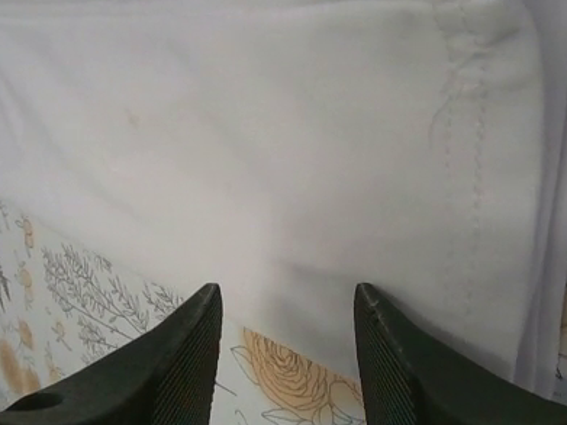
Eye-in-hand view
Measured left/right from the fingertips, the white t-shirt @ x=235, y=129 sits 1.6 centimeters to the left.
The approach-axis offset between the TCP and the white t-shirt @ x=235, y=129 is 5.1 centimeters.
